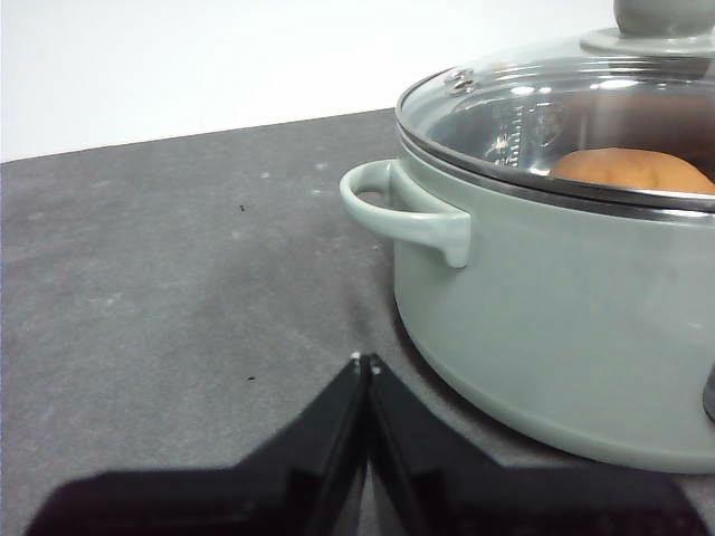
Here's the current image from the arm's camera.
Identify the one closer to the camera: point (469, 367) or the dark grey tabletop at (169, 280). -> Point (469, 367).
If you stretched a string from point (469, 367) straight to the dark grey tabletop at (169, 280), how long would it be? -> About 26.5 centimetres.
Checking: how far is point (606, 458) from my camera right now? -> About 21.7 centimetres.
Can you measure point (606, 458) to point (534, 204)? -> About 11.8 centimetres.
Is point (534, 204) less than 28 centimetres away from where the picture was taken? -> Yes.
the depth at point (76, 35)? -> About 63.4 centimetres.
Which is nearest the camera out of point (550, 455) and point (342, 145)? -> Point (550, 455).
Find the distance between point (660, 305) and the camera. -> About 17.3 centimetres.
